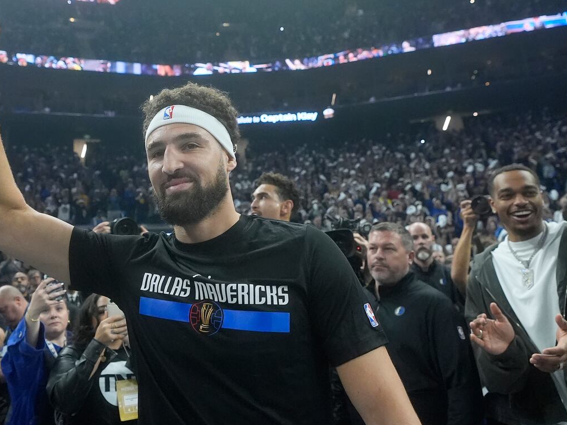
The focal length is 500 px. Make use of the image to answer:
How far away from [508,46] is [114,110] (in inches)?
730

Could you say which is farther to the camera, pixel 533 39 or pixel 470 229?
pixel 533 39

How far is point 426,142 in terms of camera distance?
23.5 meters

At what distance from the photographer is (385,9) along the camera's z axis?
2798 cm

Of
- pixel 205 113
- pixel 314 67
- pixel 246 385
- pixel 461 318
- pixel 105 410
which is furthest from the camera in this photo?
pixel 314 67

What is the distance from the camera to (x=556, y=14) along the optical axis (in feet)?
73.4

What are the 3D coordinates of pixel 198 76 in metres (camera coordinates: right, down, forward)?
(-4.52, -7.12, 26.46)

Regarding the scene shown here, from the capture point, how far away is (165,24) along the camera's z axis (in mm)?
28779

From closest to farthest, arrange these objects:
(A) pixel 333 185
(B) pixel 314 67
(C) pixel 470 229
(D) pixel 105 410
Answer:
(D) pixel 105 410 → (C) pixel 470 229 → (A) pixel 333 185 → (B) pixel 314 67

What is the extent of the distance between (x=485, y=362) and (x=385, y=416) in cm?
145

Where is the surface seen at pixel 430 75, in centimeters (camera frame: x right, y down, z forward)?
(691, -649, 2521)

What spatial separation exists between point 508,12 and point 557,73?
398 cm

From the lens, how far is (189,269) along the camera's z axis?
56.3 inches

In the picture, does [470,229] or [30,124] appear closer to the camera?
[470,229]

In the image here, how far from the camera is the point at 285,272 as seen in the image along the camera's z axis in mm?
1371

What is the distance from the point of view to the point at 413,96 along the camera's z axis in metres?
24.2

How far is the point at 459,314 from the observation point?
314 cm

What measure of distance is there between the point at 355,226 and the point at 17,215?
257cm

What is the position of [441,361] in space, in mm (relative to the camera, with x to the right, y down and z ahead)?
(885, 845, 2915)

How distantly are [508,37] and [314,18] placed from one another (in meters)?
10.4

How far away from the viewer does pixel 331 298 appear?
1338 millimetres

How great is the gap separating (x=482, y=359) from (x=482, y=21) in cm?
2489

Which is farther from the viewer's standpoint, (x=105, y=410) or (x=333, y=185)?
(x=333, y=185)
